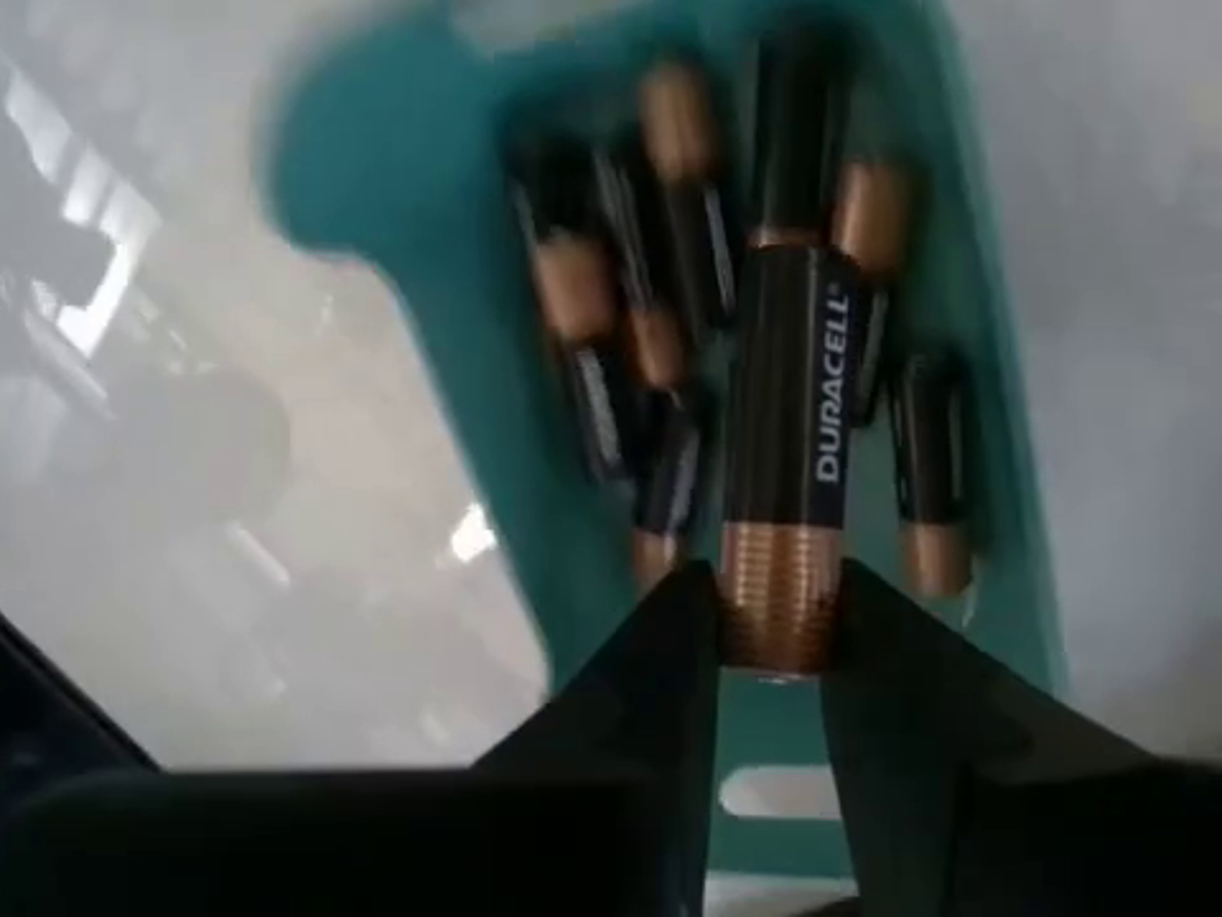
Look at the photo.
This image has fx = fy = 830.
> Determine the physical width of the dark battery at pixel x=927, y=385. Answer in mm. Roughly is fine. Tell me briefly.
Roughly 13 millimetres.
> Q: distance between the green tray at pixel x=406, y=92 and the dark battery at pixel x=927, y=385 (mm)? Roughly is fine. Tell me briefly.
Roughly 104 millimetres in a straight line.
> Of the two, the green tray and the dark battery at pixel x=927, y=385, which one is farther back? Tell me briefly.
The dark battery, by depth.
